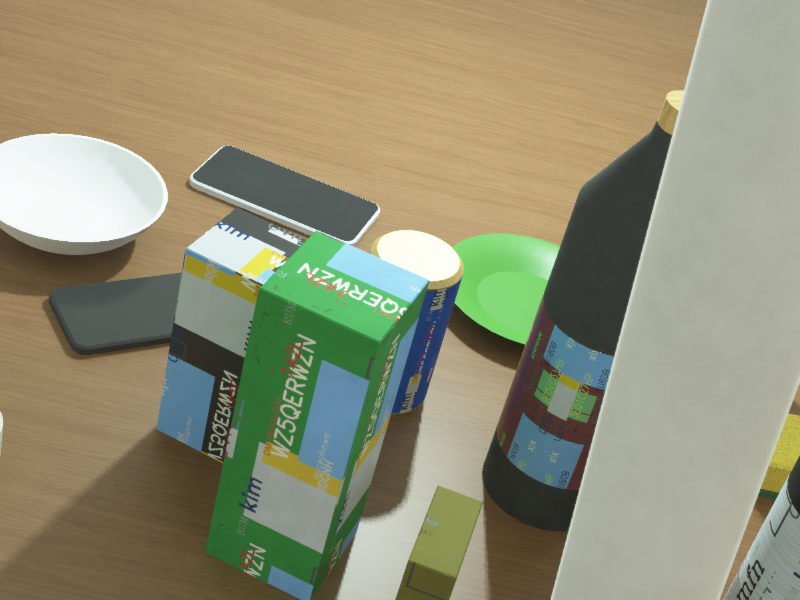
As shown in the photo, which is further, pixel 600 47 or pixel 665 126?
pixel 600 47

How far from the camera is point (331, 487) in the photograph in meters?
0.81

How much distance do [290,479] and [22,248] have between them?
0.37 m

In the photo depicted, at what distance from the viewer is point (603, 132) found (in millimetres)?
1447

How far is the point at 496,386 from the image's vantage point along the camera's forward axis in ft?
3.54

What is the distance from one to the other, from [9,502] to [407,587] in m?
0.26

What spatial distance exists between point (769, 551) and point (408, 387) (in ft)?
0.94

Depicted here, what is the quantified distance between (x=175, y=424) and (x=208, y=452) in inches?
1.14

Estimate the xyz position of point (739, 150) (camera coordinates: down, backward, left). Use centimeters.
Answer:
(-4.5, -42.4, -10.1)

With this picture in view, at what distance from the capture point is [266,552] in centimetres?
86.2

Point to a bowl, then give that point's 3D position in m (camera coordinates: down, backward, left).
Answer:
(76, 193), at (-0.086, -1.151, 0.261)

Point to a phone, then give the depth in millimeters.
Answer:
(284,195), 1210 millimeters

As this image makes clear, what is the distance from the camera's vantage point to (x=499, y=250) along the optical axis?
3.960 ft

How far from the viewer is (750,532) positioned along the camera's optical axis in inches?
39.85

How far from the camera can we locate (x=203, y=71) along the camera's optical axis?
136.5 cm

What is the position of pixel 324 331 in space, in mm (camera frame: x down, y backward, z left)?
(17, -760, 40)

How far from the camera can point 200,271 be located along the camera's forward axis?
87.7 cm

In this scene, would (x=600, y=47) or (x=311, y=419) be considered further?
(x=600, y=47)

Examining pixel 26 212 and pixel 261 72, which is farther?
pixel 261 72
